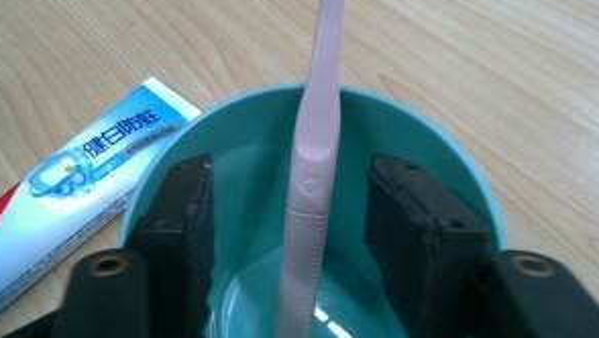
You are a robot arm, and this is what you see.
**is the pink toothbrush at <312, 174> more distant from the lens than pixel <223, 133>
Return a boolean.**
false

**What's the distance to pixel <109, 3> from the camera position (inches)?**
11 inches

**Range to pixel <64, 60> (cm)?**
27 centimetres

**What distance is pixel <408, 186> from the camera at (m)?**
0.09 metres

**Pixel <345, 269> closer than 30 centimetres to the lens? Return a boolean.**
true

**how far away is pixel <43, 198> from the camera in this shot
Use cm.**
19 centimetres

